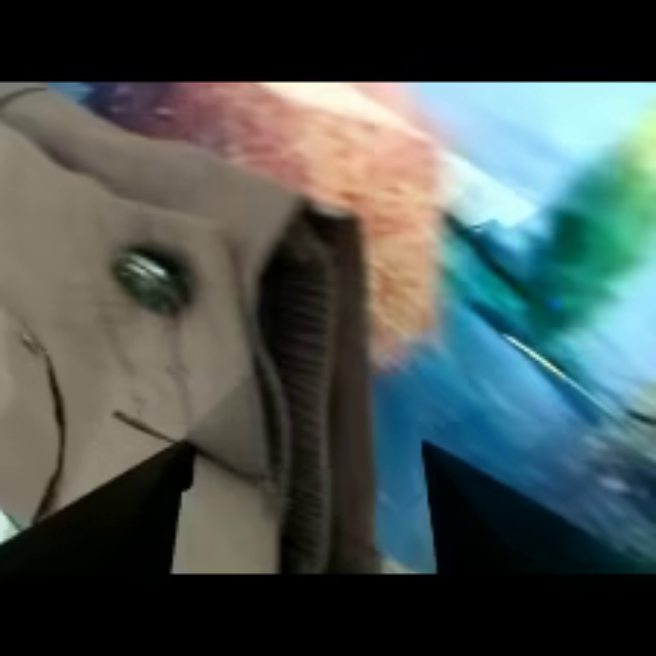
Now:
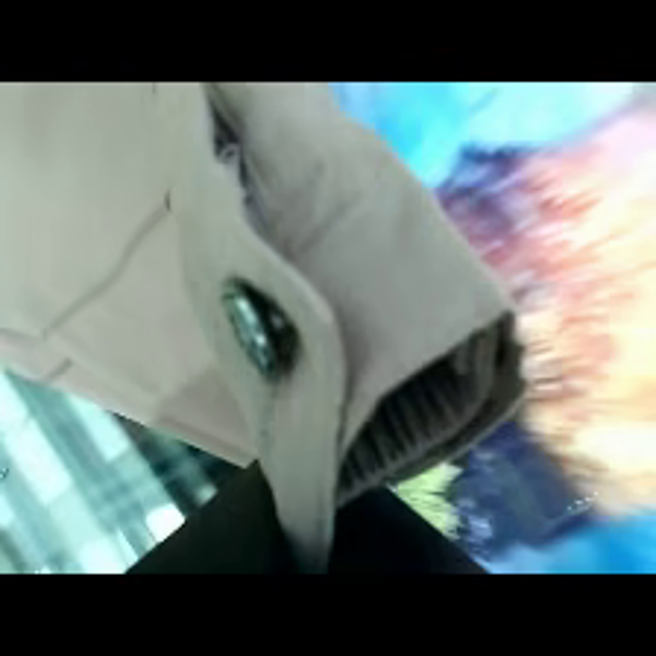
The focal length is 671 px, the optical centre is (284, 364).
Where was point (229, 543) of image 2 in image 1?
on the gripper
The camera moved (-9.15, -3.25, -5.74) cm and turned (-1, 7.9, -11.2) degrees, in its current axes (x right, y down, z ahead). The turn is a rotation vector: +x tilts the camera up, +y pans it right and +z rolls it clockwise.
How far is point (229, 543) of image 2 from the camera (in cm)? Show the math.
Match in image 1: it moves with the camera, so can't triangulate
Depth by eye ≈ 13.3 cm
